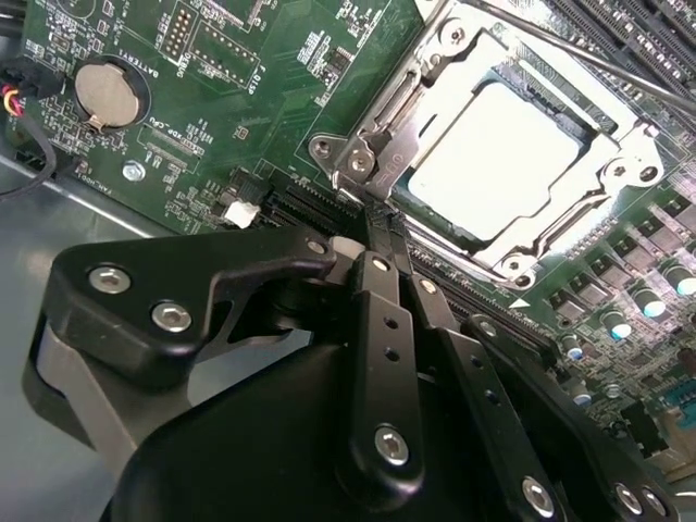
Compute the depth of the thin locking lever rod at (587,56) in camera coordinates.
Options: 58 millimeters | 123 millimeters
123 millimeters
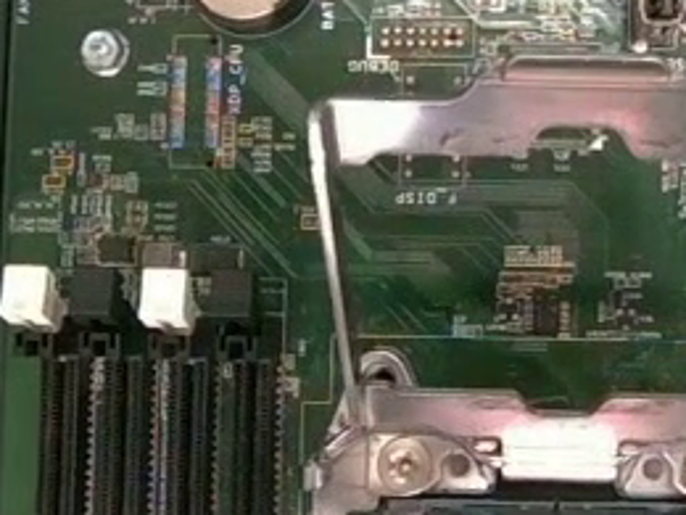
Compute the depth of point (96,159) in camera coordinates.
Options: 276 millimeters | 72 millimeters | 176 millimeters | 113 millimeters
176 millimeters
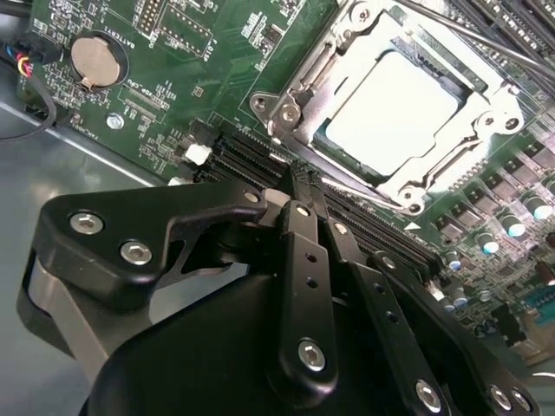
Compute the depth of the coin battery at (91,59) in camera coordinates.
Options: 139 millimeters | 281 millimeters
139 millimeters
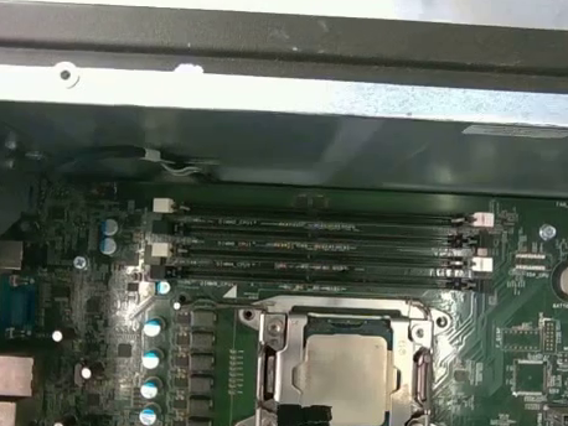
Compute the depth of the cpu cover at (272,362) in camera coordinates.
Options: 105 millimeters | 1065 millimeters | 492 millimeters | 228 millimeters
228 millimeters
